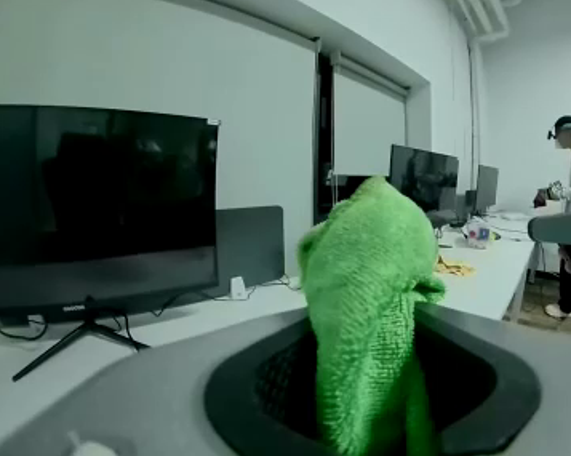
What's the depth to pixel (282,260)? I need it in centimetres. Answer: approx. 79.8 cm
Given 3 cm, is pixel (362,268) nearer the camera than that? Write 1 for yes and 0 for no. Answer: 0
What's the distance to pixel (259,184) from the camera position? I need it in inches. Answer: approx. 37.1 in
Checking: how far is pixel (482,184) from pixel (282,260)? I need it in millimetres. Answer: approx. 1741 mm
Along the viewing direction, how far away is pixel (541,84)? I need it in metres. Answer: approx. 1.211 m
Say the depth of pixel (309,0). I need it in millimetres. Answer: approx. 708 mm
